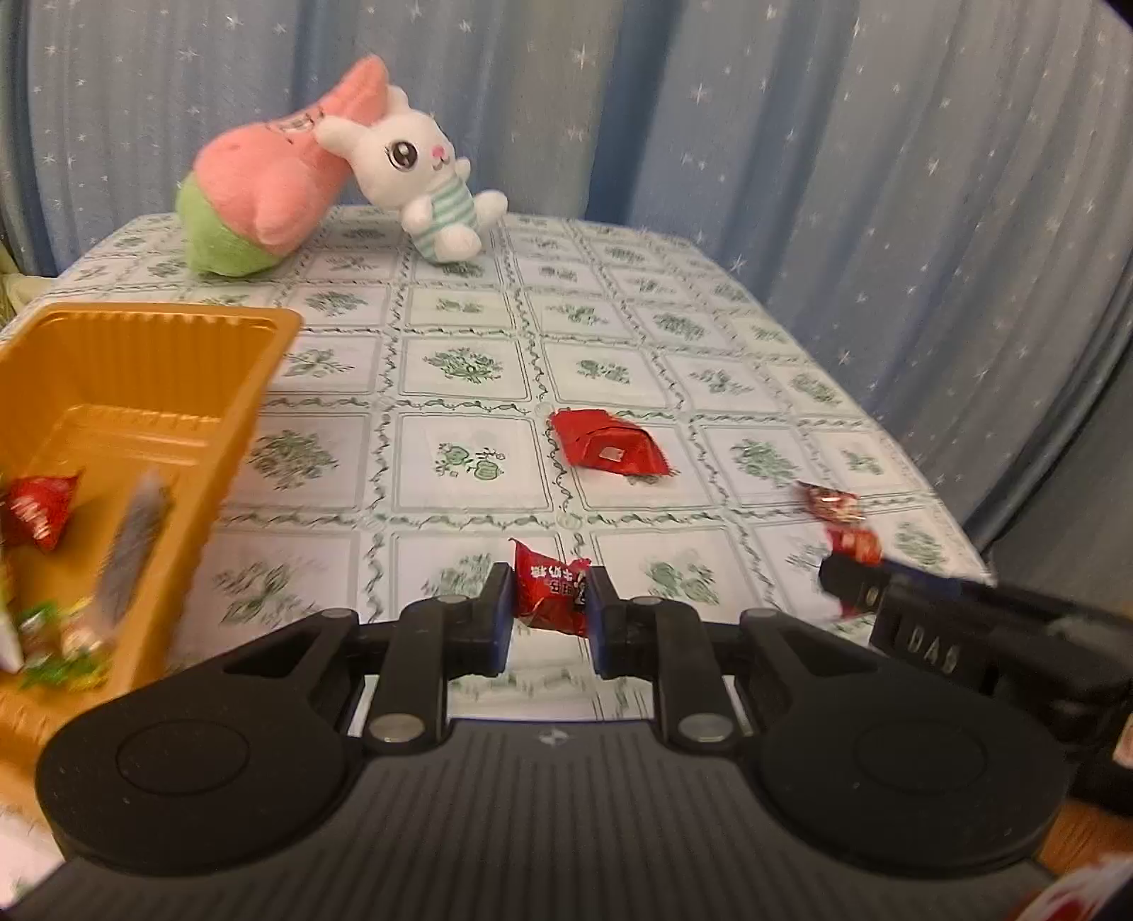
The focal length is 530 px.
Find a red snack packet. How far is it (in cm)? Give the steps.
Pixel: (595, 439)
Endpoints: (556, 431), (660, 451)
Size in pixels = sqrt((660 - 556)**2 + (451 - 431)**2) = 106 px
True size ~ 6.2 cm
Distance = focal length * true size / size in pixels = 530 * 6.2 / 106 = 31.0 cm
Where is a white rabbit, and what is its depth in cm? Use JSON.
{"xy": [407, 167], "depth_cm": 39.4}
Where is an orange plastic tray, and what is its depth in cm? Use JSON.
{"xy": [107, 391], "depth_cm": 24.9}
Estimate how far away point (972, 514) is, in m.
0.941
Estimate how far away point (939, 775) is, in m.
0.041
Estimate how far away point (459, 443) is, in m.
0.298
